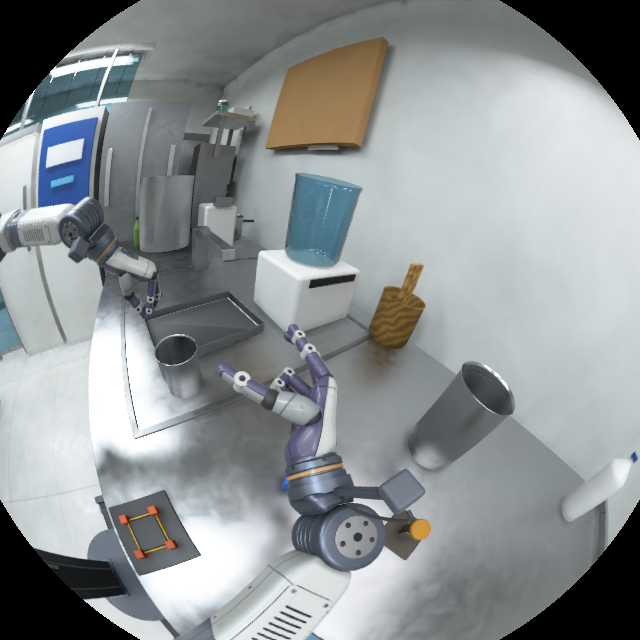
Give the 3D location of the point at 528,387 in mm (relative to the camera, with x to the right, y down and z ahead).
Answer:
(853, 276, 587)

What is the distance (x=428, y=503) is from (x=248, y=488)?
15.10 inches

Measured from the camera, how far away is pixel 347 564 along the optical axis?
9.5 centimetres

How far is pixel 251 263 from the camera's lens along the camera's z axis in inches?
48.16

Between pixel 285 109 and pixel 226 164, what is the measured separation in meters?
0.85

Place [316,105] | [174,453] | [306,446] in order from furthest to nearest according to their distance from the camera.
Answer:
[316,105] > [174,453] > [306,446]

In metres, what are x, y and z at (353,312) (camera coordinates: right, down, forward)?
(0.150, -0.034, 0.984)

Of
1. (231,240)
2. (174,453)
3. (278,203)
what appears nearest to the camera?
(174,453)

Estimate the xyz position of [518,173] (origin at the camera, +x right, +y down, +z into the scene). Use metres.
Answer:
(0.730, -0.539, 0.444)

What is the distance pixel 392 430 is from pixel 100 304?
114.9 centimetres

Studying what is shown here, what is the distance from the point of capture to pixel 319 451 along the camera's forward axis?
18.0 centimetres

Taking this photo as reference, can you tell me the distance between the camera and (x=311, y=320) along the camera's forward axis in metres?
0.76

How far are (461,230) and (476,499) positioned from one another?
2.955 ft

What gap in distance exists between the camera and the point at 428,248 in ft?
2.70

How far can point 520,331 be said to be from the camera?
1.971ft

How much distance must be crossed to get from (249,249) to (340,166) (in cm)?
82.3

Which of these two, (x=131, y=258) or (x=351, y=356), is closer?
(x=131, y=258)

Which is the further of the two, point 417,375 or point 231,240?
point 231,240

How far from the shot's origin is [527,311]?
56.8 cm

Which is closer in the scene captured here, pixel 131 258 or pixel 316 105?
pixel 131 258

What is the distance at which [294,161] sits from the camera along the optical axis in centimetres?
124.7

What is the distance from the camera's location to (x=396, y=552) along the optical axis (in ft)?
0.75

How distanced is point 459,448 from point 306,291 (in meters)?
0.58
